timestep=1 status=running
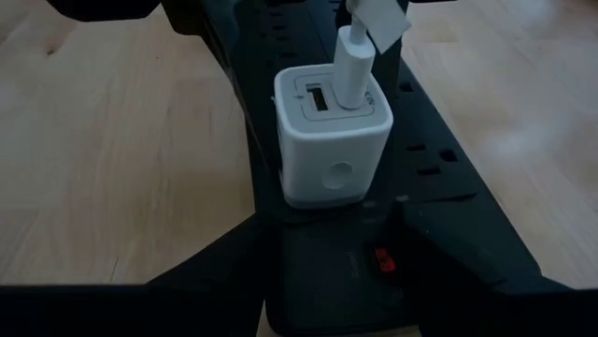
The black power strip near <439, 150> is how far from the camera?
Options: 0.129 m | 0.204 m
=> 0.129 m
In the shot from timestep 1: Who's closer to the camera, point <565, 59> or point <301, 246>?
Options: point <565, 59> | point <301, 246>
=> point <301, 246>
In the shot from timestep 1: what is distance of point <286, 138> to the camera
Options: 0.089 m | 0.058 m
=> 0.089 m
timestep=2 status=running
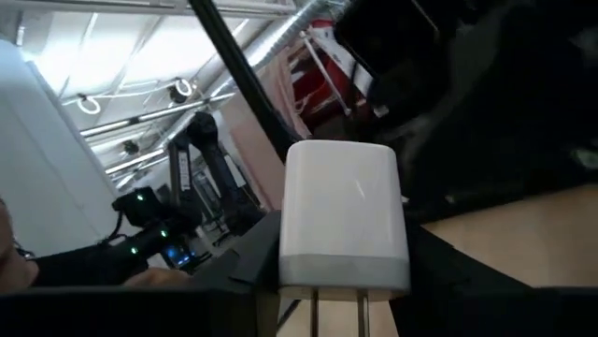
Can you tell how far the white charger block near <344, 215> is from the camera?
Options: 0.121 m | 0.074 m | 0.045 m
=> 0.074 m
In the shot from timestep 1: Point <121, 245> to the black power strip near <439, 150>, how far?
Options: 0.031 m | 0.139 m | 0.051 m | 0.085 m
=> 0.139 m
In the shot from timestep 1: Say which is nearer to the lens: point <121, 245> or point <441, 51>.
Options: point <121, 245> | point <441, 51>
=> point <121, 245>
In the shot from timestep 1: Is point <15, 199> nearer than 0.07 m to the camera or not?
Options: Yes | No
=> No
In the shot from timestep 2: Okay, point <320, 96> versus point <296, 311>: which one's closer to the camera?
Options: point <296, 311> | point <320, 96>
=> point <296, 311>
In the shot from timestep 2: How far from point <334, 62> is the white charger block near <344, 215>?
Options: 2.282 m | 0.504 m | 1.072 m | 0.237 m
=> 2.282 m
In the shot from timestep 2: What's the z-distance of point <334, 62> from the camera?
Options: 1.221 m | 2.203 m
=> 2.203 m
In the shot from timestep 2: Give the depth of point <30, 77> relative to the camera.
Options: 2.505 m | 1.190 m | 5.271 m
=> 2.505 m
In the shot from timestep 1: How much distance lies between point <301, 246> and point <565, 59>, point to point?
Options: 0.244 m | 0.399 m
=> 0.244 m
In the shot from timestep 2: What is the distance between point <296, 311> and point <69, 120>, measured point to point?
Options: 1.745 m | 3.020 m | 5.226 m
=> 3.020 m
